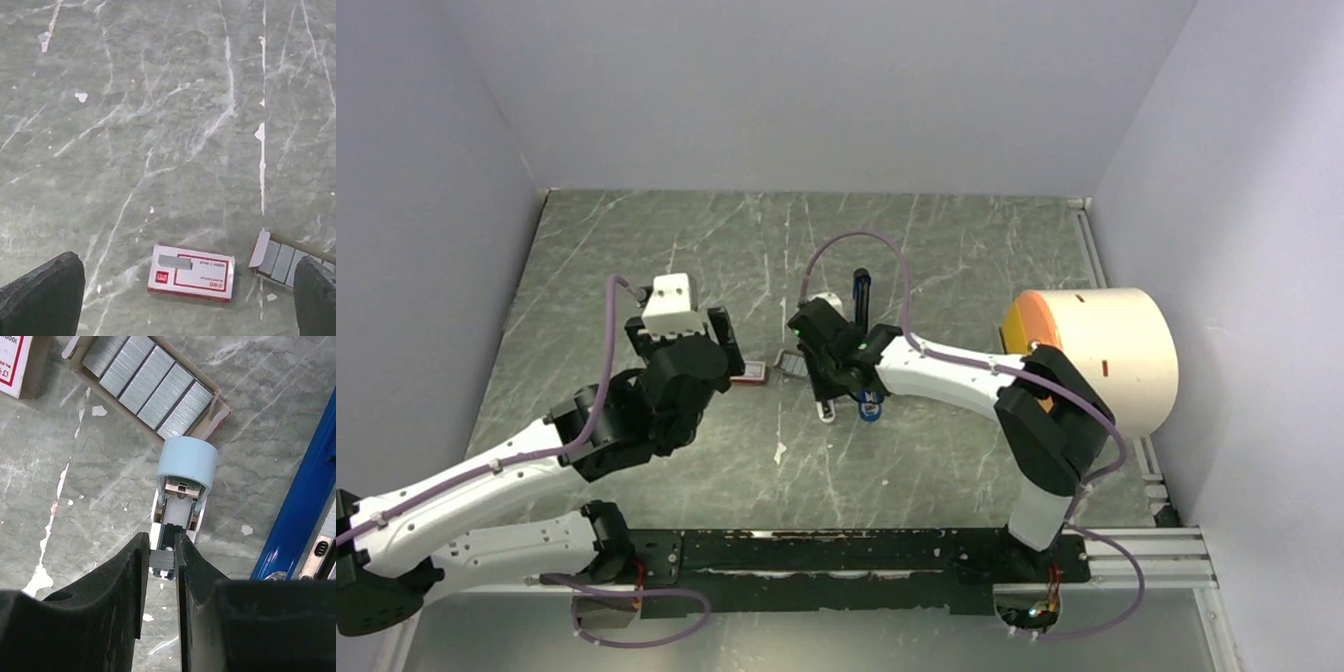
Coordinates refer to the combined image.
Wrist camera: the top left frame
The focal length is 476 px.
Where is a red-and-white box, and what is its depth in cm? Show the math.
Pixel: (191, 272)
Edges: (150, 266), (234, 278)
Size in pixels = sqrt((234 - 150)**2 + (278 - 266)**2) = 85 px
Actual size ~ 6.9 cm
Depth = focal length * actual size / size in pixels = 476 * 6.9 / 85 = 38.6 cm
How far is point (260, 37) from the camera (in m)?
0.52
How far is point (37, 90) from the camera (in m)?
0.46
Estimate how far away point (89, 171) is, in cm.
43.0
